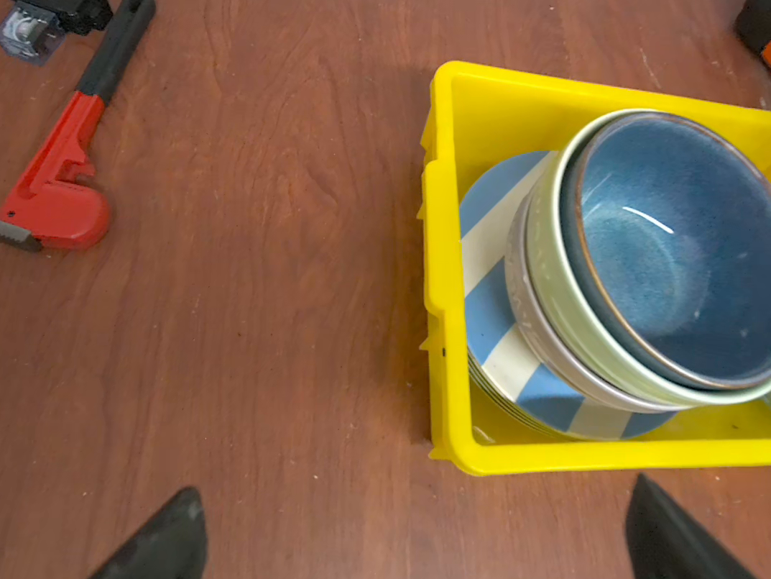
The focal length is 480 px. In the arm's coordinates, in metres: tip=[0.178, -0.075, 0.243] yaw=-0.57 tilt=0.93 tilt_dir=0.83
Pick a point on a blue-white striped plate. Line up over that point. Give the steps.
Blue-white striped plate: at (509, 372)
Going straight down, the gripper lands at: (328, 487)
Error right in the image: about 0.103 m
Error up in the image: about 0.059 m
Image right, in the arm's axes = (cos(yaw), sin(yaw)) = (cos(-0.57), sin(-0.57)) = (0.842, -0.540)
Image up, in the arm's axes = (-sin(yaw), cos(yaw)) = (0.540, 0.842)
Move = error right * image right + error up * image up = 0.103 * (0.842, -0.540) + 0.059 * (0.540, 0.842) = (0.119, -0.006) m
Goal = tip + move = (0.178, -0.075) + (0.119, -0.006) = (0.297, -0.081) m
Length of the move = sqrt(0.119^2 + (-0.006)^2) = 0.119 m
Lined up to begin with (within 0.02 m)? 0.119 >= 0.02, so no
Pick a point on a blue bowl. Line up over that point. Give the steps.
Blue bowl: at (682, 241)
Going straight down, the gripper lands at: (328, 487)
Error right in the image: about 0.205 m
Error up in the image: about 0.129 m
Image right, in the arm's axes = (cos(yaw), sin(yaw)) = (cos(-0.57), sin(-0.57)) = (0.842, -0.540)
Image up, in the arm's axes = (-sin(yaw), cos(yaw)) = (0.540, 0.842)
Move = error right * image right + error up * image up = 0.205 * (0.842, -0.540) + 0.129 * (0.540, 0.842) = (0.242, -0.002) m
Goal = tip + move = (0.178, -0.075) + (0.242, -0.002) = (0.420, -0.077) m
Length of the move = sqrt(0.242^2 + (-0.002)^2) = 0.242 m
Lined up to begin with (within 0.02 m)? 0.242 >= 0.02, so no
